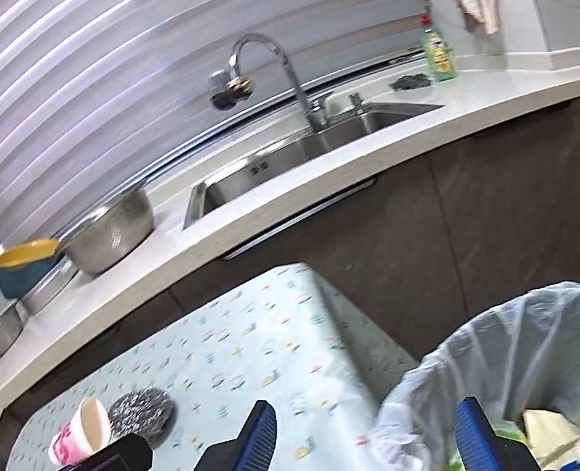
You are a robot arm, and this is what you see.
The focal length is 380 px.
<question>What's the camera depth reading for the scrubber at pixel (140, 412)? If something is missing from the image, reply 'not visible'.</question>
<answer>around 33.3 cm</answer>
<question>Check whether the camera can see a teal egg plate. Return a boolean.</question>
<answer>false</answer>
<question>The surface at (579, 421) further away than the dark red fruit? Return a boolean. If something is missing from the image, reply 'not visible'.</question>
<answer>not visible</answer>
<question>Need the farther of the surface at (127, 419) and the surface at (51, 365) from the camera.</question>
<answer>the surface at (51, 365)</answer>
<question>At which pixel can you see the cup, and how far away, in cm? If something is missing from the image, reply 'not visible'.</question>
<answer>(78, 437), 35.3 cm</answer>
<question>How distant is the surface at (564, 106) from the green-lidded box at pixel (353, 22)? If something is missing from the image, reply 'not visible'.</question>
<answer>not visible</answer>
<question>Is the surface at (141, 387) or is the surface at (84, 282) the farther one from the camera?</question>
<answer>the surface at (84, 282)</answer>
